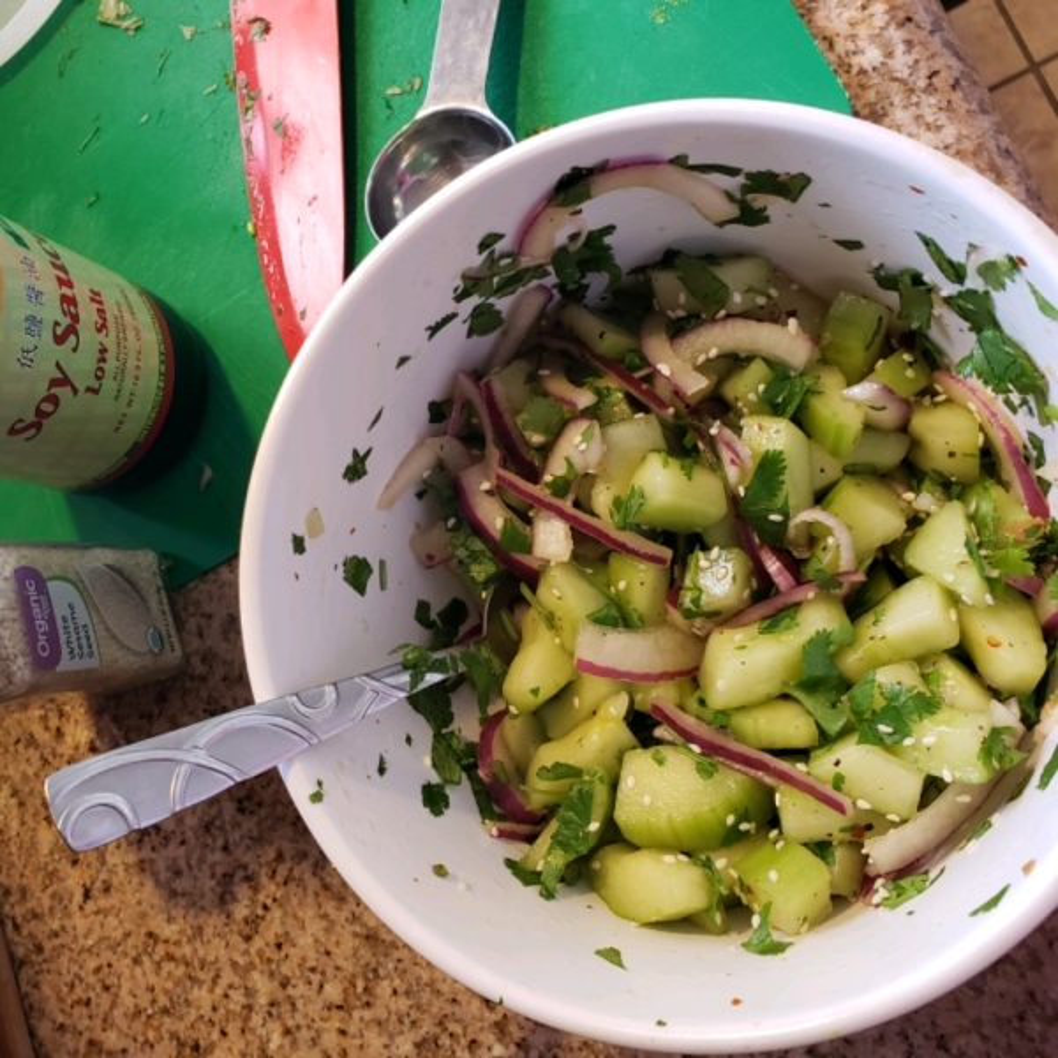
Prompt: Tell me how long the cilantro leaf at pixel 822,683 is, end to end.
Response: 26 mm

Prompt: Tell me how long the chopped cucumber piece at pixel 686,801 is, end to end.
Response: 39 mm

Prompt: Tell me how long the spoon bowl at pixel 429,161 is, end to end.
Response: 47 mm

